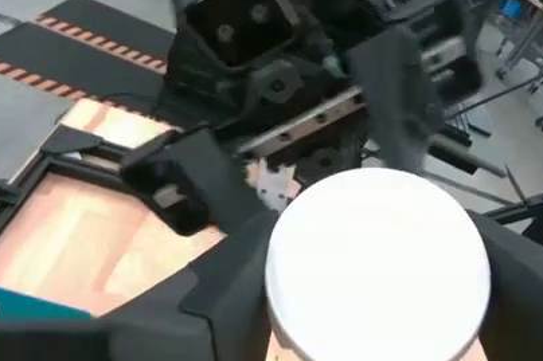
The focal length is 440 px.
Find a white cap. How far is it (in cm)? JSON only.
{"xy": [378, 273], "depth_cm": 8.2}
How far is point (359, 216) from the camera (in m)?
0.089
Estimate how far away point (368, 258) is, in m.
0.084
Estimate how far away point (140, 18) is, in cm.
269.7
